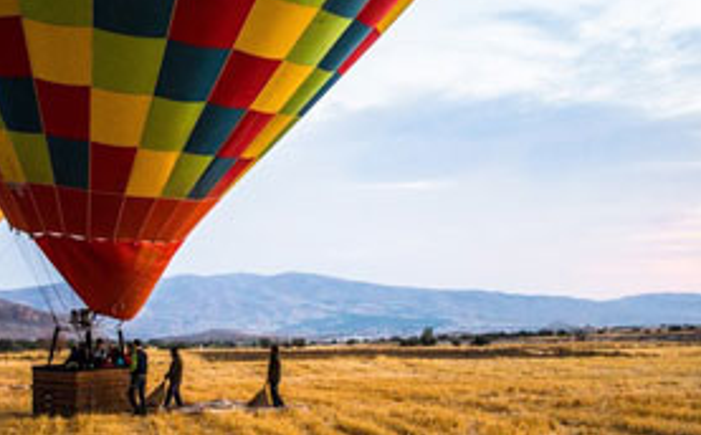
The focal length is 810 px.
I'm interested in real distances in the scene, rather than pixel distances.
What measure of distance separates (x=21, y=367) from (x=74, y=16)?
108 ft

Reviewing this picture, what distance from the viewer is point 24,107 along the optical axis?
10467 mm

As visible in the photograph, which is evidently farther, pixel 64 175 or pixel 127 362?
pixel 127 362

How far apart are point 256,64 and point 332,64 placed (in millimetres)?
1758

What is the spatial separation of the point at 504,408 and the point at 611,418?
2.77 meters

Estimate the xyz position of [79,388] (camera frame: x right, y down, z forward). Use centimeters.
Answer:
(-514, 324, 1638)

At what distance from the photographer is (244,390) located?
2407 cm

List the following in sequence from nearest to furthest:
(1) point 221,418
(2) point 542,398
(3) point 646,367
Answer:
1. (1) point 221,418
2. (2) point 542,398
3. (3) point 646,367

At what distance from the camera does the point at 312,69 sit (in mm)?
11722

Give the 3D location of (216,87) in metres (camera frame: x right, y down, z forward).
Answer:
(-1.75, -1.74, 10.84)

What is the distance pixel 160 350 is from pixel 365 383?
44.2 metres

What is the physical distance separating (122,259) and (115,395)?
19.5ft

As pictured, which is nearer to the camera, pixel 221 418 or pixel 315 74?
pixel 315 74

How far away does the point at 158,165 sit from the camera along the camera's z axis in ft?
36.8

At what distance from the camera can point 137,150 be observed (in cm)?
1098

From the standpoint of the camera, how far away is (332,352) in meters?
57.0

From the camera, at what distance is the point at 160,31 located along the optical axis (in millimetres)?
9966

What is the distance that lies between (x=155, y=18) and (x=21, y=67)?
1.77 metres

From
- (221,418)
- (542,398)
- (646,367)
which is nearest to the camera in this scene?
(221,418)

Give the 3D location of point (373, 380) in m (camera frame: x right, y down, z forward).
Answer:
(0.82, 5.37, 27.28)

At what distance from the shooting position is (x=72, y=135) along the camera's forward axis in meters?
10.6

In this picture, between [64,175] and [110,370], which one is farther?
[110,370]

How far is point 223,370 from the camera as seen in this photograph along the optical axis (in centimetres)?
3745
